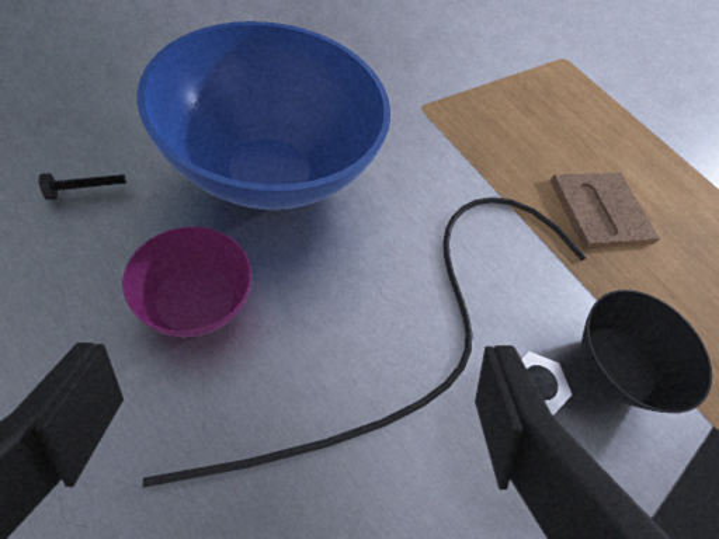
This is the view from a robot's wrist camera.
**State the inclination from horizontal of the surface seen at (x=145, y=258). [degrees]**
74 degrees

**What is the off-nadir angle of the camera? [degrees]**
33 degrees

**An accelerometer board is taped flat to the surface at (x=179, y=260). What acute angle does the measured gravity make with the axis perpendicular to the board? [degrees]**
58 degrees

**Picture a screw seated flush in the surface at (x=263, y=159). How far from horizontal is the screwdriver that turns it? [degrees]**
90 degrees

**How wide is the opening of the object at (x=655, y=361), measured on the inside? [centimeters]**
8.7 cm

